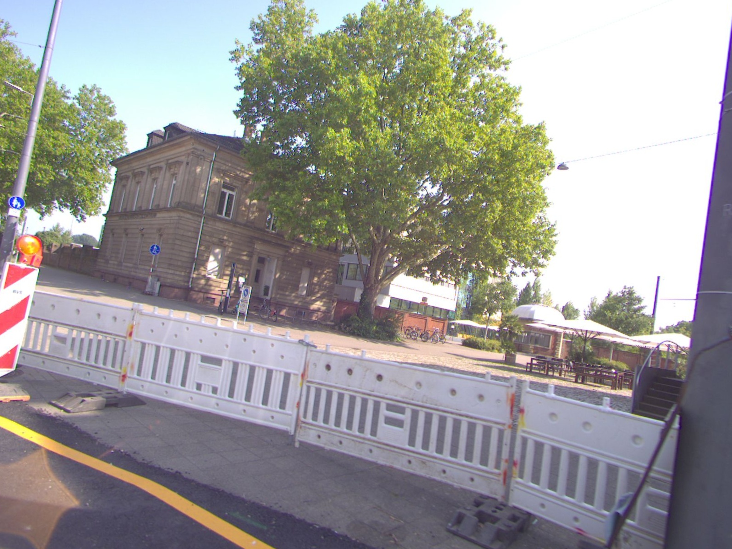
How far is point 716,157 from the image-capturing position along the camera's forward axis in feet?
8.23

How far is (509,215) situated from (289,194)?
51.2 feet

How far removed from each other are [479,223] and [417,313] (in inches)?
683

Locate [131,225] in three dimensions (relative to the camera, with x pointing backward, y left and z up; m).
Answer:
(-34.13, 17.25, 3.43)

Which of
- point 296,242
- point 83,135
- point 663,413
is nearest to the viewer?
point 663,413

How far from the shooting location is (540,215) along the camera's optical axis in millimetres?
27827

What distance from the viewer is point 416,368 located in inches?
484

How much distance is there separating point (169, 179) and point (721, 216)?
106 ft

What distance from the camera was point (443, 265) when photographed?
35883 millimetres

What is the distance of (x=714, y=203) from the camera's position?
2.43 meters

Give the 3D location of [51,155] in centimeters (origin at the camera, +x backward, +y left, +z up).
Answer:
(-3974, 2665, 967)

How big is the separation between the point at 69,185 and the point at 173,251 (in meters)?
22.2

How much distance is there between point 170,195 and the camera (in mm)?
30645

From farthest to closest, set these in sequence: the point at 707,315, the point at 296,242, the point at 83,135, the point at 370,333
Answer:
1. the point at 83,135
2. the point at 296,242
3. the point at 370,333
4. the point at 707,315

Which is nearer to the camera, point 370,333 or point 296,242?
point 370,333

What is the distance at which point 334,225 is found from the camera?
22.2m

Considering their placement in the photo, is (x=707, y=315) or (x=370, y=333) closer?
(x=707, y=315)

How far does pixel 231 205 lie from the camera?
35.3 metres

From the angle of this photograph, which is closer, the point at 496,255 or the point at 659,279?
the point at 496,255

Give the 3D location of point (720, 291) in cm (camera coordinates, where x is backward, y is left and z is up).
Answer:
(-231, -187, -8)

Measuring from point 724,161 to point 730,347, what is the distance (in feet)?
3.24

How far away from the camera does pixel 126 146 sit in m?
42.5

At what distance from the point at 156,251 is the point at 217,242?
12.3ft
